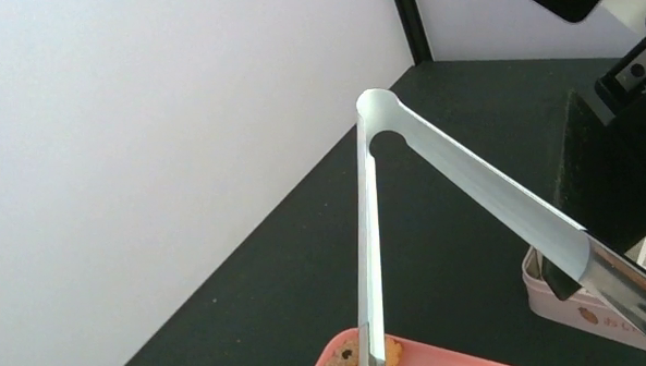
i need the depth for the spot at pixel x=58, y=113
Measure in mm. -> 549 mm.
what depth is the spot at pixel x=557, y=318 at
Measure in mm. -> 419 mm.
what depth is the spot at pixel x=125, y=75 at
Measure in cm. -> 59 cm.
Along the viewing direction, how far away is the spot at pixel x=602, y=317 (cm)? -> 38 cm.
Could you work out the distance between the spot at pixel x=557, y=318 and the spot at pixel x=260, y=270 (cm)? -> 39 cm.
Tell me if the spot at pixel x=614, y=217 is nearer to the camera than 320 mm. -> Yes.
